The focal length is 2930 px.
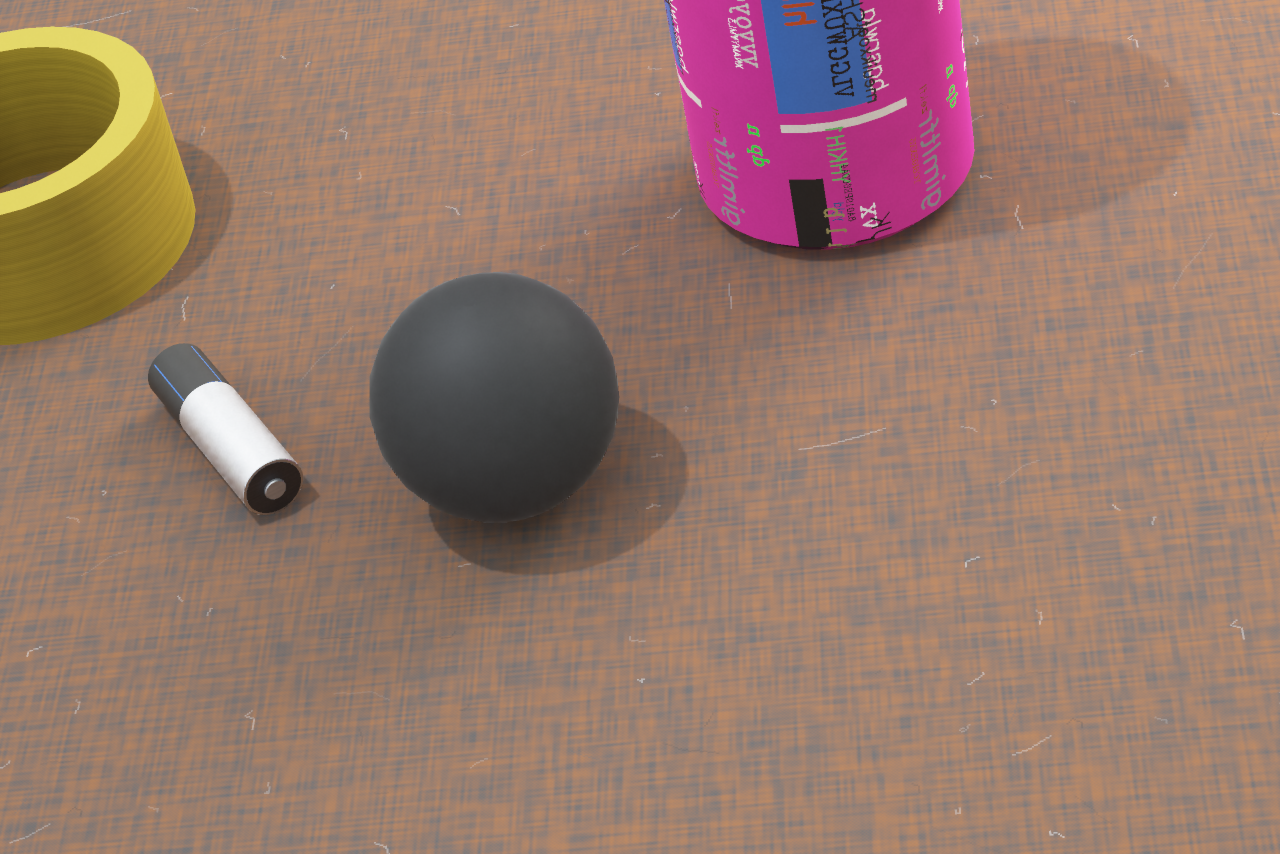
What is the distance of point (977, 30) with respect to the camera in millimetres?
927

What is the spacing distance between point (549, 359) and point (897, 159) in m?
0.139

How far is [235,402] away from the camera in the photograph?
2.701 ft

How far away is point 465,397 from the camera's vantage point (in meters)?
0.749

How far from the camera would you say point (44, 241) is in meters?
0.864

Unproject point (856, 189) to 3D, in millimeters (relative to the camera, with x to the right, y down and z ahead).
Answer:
(62, -68, 836)

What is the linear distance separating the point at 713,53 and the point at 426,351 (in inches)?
5.10

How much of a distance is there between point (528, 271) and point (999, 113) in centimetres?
15.2

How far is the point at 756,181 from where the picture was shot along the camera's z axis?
0.841 metres

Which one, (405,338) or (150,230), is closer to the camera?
(405,338)

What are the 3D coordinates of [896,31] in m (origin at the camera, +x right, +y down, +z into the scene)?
(0.071, -0.109, 0.807)

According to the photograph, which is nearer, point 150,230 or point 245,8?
point 150,230

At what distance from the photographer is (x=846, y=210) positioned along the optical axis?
0.841 metres

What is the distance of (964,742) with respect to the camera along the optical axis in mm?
712

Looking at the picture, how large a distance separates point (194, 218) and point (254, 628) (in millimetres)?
187

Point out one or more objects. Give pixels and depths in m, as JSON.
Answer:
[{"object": "ball", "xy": [493, 397], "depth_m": 0.748}]

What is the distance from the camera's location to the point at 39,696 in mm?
773

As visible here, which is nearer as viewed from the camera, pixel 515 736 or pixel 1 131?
pixel 515 736
